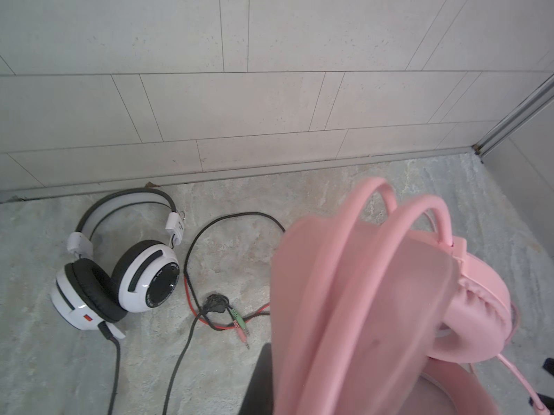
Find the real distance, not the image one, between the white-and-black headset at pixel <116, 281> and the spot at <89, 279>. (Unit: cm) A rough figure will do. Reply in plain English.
Around 3cm.

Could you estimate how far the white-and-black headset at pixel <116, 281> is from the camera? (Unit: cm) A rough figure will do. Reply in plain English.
Around 30cm.

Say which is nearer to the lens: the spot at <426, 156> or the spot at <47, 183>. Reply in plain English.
the spot at <47, 183>

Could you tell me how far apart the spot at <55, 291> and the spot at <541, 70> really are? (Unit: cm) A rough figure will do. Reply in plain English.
Approximately 96cm.

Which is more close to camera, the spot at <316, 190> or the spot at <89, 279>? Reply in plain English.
The closer one is the spot at <89, 279>.

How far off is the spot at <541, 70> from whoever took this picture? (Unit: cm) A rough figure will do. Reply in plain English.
Estimated at 53cm.

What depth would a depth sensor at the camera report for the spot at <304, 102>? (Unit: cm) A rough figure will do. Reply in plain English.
Approximately 46cm.

